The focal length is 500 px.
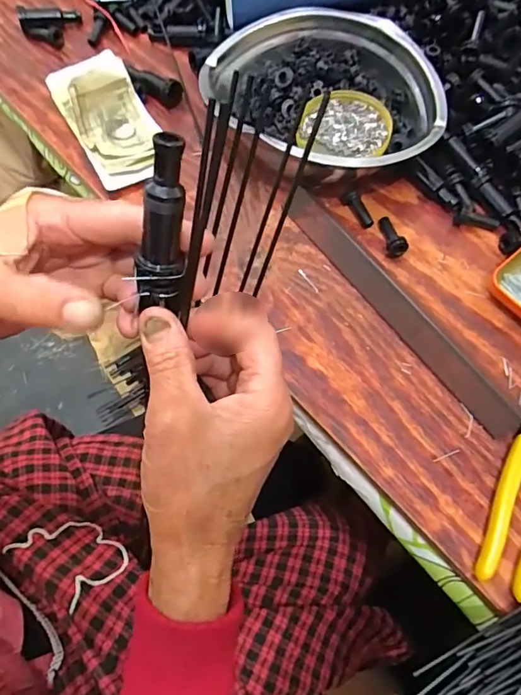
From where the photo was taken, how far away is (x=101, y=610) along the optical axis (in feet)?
1.274

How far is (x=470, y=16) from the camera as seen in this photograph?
19.71 inches

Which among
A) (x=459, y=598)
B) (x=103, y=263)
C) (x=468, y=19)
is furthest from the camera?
(x=468, y=19)

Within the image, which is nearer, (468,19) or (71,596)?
(71,596)

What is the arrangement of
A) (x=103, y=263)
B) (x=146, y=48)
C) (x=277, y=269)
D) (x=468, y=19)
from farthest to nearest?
1. (x=146, y=48)
2. (x=468, y=19)
3. (x=277, y=269)
4. (x=103, y=263)

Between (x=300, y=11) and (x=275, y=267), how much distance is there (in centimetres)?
27.0

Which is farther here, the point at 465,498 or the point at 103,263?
the point at 465,498

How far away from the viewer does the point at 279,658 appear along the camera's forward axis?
1.491ft

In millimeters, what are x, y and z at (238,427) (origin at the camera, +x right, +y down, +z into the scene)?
(-10, 37, 229)

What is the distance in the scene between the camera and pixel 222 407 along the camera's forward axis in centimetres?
23.4

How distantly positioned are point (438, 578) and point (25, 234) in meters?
0.348

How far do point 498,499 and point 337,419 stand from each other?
124 millimetres

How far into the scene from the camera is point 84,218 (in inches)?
9.54

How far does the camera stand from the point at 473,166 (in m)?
0.460

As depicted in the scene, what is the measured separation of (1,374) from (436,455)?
1144mm

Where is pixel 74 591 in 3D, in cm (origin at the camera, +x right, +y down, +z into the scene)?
(-14.5, 19.1, 38.9)

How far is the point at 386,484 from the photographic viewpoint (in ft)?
1.174

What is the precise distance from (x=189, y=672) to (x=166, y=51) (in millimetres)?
584

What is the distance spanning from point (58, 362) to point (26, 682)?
3.197ft

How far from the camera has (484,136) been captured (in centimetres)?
45.6

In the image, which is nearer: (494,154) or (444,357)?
(444,357)

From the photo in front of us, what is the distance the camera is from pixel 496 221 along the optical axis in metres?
0.451

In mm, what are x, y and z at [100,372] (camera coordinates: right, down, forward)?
(-386, 60, 1204)
